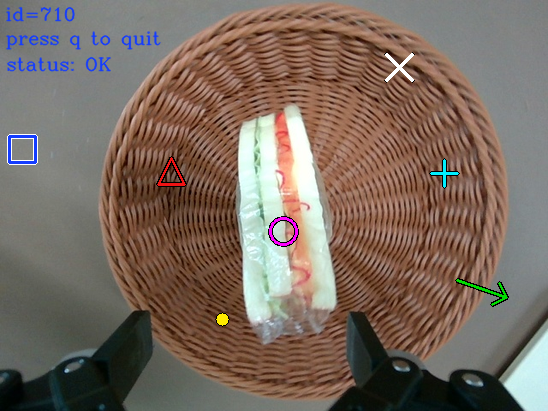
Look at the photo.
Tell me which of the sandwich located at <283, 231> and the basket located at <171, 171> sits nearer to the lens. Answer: The sandwich, it seems.
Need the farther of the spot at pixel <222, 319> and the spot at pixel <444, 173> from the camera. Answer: That would be the spot at pixel <222, 319>.
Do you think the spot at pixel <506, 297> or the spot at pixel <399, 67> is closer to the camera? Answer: The spot at pixel <399, 67>.
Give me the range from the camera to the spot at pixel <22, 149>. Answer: Close to 29.0 centimetres.
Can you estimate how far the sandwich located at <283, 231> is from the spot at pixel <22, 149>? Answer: Around 25.5 centimetres.
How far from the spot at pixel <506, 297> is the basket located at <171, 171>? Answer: Around 32.4 centimetres.
